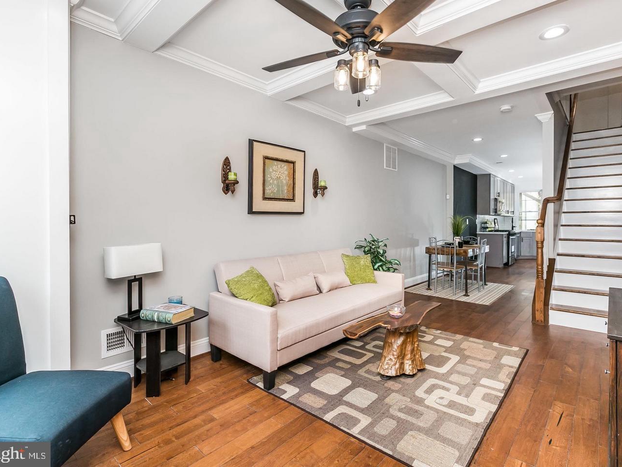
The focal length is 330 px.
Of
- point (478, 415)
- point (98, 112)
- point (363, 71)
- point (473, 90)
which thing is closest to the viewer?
point (363, 71)

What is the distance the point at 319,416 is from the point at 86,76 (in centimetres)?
285

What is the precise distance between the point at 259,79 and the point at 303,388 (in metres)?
2.93

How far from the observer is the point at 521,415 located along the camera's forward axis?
206cm

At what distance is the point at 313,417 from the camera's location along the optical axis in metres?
2.09

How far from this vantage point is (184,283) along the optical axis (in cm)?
297

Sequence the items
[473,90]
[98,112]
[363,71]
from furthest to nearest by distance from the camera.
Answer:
[473,90], [98,112], [363,71]

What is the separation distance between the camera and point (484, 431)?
191cm

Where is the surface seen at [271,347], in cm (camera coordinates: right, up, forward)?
(-29, -84, 242)

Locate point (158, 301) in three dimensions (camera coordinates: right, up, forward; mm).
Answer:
(-1280, -573, 2812)

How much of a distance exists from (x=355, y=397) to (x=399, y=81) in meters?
3.00

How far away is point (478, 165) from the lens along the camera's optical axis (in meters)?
7.60

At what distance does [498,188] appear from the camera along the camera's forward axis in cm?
914

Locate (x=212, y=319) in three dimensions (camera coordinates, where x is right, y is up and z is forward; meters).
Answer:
(-0.87, -0.77, 2.96)

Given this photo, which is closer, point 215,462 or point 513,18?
point 215,462

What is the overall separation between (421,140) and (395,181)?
34.6 inches

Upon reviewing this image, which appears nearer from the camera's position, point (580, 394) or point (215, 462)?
point (215, 462)

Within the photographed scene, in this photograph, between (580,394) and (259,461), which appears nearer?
(259,461)

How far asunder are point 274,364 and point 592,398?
7.49ft

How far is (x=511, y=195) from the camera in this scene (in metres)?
10.7

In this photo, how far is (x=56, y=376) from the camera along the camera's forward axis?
5.53 ft

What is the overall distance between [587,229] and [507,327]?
2200 millimetres

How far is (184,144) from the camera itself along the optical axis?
2932 millimetres
